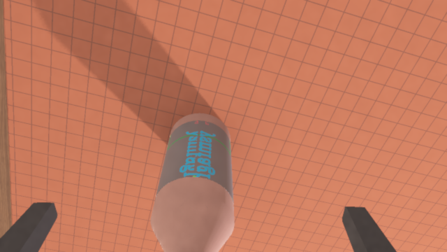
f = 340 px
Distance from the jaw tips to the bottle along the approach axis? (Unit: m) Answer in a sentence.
The bottle is 0.099 meters ahead.
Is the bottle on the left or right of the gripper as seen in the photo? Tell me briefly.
Should be left.
